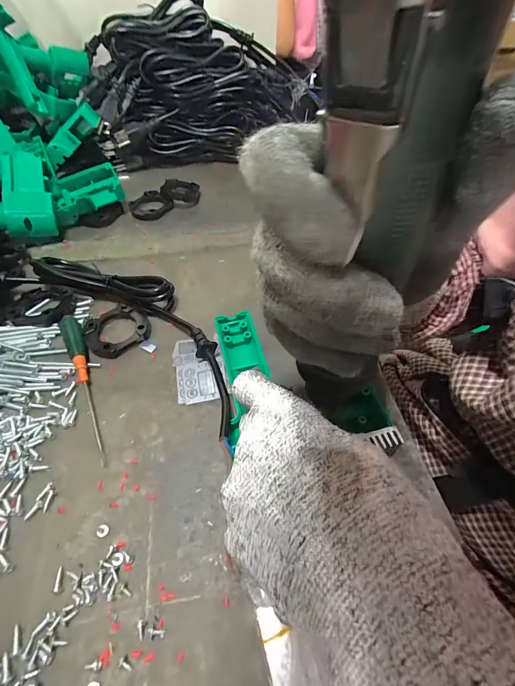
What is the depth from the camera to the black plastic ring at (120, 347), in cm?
31.7
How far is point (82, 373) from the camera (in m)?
0.271
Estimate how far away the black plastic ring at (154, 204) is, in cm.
46.0
